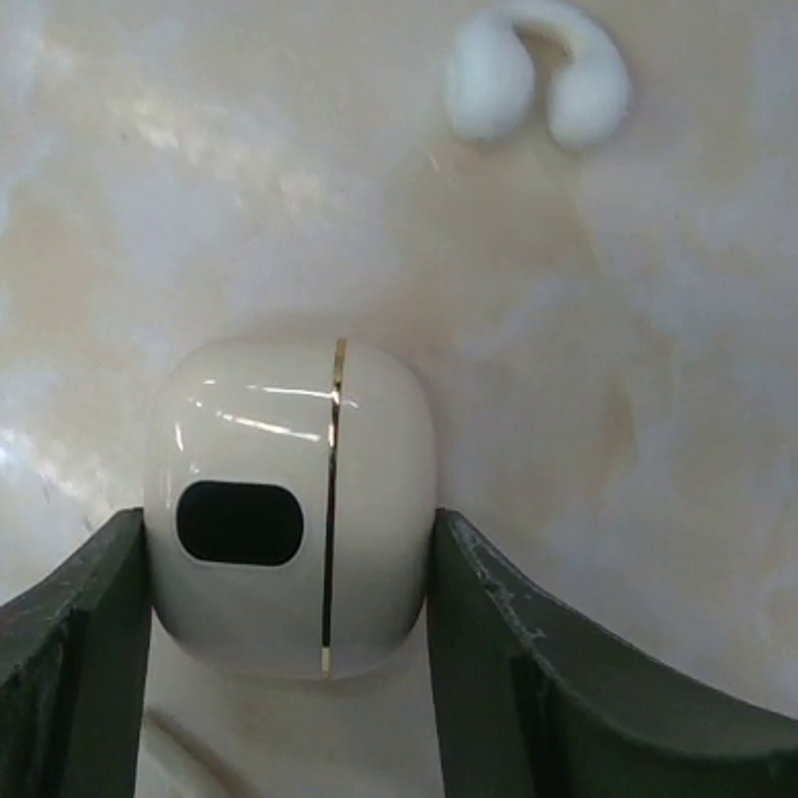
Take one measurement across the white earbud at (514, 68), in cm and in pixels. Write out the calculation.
Actual span ≈ 2.7 cm
Edge pixels: (448, 63), (628, 79)
Span in pixels = sqrt((628 - 448)^2 + (79 - 63)^2) = 181 px
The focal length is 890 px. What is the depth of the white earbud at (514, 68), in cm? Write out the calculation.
Depth = focal length * actual span / span in pixels = 890 * 2.7 / 181 = 13.3 cm
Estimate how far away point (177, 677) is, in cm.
16.2
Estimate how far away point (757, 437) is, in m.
0.15
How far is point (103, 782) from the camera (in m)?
0.10
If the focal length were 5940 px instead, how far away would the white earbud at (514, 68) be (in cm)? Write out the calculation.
Depth = focal length * actual span / span in pixels = 5940 * 2.7 / 181 = 88.6 cm
